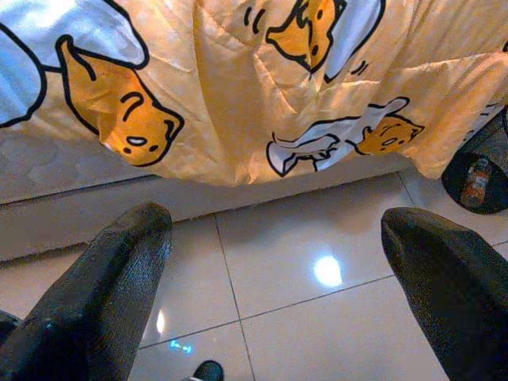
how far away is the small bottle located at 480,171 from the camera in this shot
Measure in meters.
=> 0.877
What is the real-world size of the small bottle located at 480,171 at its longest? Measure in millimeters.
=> 141
